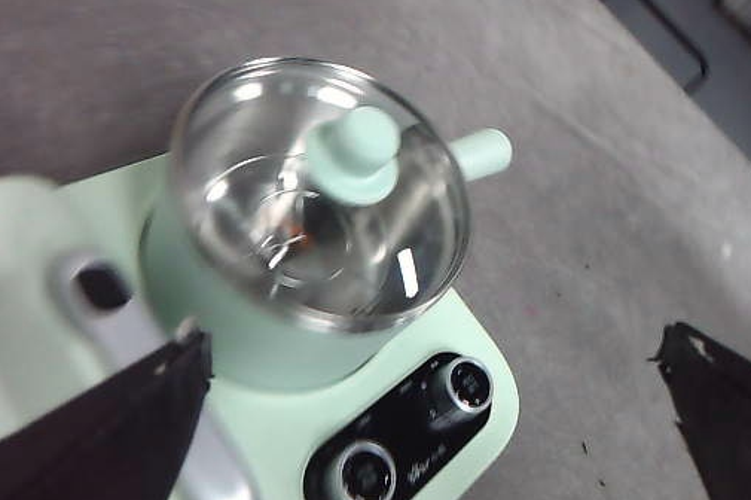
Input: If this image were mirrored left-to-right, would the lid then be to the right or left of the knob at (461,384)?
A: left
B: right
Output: B
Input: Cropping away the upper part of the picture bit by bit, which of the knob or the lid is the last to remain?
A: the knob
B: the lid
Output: A
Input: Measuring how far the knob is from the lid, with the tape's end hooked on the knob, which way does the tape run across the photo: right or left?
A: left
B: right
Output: A
